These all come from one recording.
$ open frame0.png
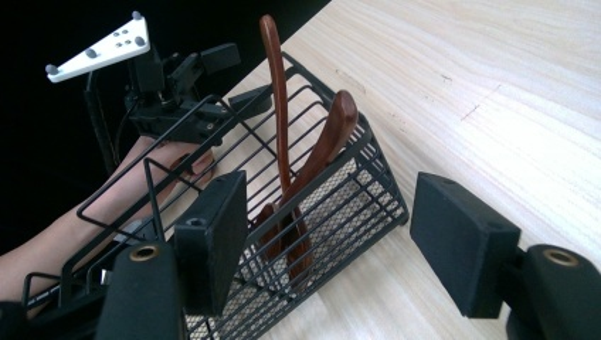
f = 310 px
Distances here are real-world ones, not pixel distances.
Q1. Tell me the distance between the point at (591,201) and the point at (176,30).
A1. Roughly 100 centimeters in a straight line.

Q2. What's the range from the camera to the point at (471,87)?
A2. The camera is 27 centimeters from the point at (471,87).

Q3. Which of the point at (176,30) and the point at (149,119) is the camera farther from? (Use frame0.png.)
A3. Farther: the point at (176,30)

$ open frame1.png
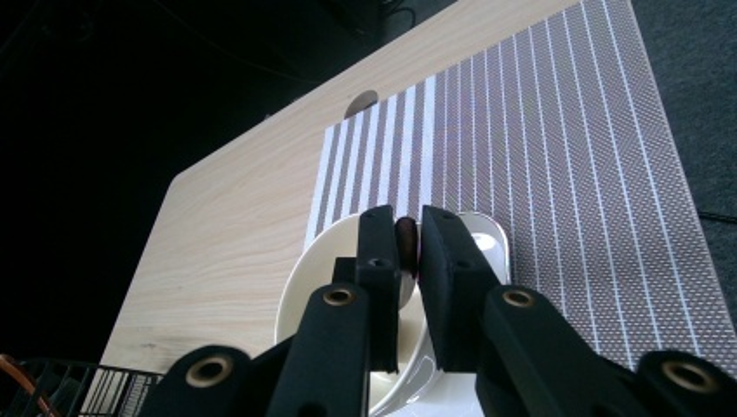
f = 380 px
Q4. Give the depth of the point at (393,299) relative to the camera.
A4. Roughly 8 centimeters from the viewpoint.

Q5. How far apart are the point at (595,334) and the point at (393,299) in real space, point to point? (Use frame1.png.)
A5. Roughly 16 centimeters in a straight line.

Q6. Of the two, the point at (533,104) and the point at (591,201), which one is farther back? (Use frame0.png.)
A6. The point at (533,104) is further away.

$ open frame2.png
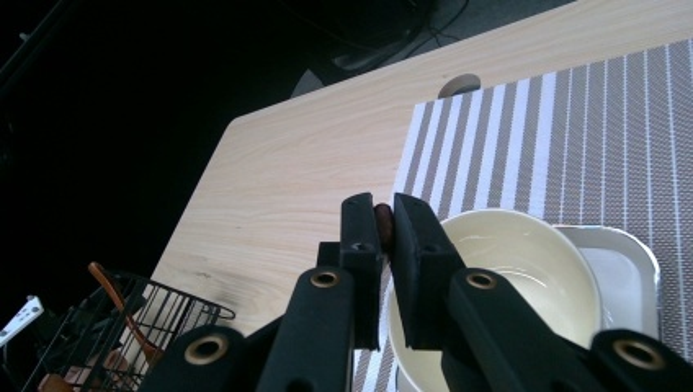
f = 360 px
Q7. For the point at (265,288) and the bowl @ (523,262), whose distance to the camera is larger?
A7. the point at (265,288)

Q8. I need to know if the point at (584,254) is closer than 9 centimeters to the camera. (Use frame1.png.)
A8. No.

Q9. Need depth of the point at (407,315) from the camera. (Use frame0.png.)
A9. I'd say 21 centimeters.

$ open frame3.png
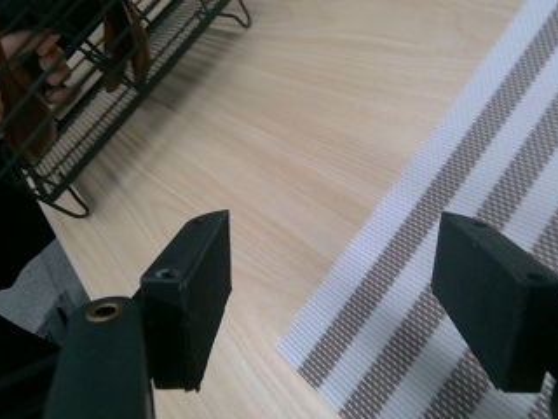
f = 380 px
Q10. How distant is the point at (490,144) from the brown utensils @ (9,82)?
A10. About 28 centimeters apart.

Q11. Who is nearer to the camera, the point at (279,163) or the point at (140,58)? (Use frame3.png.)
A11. That's the point at (279,163).

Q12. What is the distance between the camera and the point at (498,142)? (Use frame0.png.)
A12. 24 centimeters or so.

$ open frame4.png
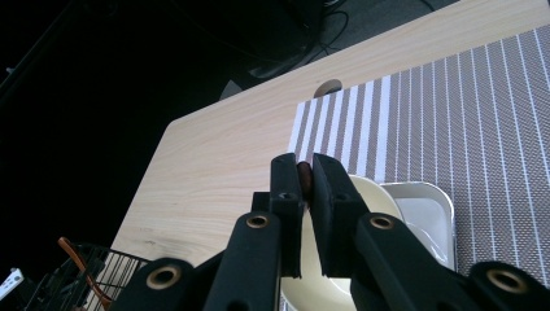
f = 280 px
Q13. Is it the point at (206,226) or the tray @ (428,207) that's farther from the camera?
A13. The point at (206,226) is deeper.

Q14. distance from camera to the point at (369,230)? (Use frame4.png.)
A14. About 7 centimeters.

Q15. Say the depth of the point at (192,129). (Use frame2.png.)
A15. Looks like 137 centimeters.

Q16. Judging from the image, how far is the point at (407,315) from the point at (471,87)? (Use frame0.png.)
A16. Roughly 20 centimeters in a straight line.

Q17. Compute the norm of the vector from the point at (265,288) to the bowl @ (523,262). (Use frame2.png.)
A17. I'd say 31 centimeters.

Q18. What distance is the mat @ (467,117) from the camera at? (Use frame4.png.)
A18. That's 28 centimeters.

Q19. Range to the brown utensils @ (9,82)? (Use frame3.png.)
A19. The brown utensils @ (9,82) sit about 25 centimeters away.

